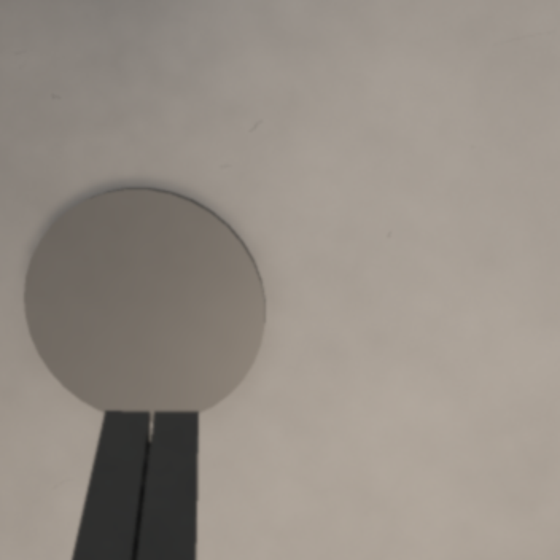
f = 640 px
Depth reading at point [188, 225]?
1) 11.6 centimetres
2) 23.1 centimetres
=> 2
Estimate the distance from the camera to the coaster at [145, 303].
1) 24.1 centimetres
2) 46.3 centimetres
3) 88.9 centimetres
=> 1
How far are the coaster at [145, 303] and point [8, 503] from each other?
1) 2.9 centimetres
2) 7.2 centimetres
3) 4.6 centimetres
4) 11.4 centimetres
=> 4
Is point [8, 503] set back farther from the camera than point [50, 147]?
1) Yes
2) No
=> 1
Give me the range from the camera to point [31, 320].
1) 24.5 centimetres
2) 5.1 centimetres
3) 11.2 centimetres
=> 1
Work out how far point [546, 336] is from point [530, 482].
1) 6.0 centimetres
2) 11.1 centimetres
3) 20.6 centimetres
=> 1
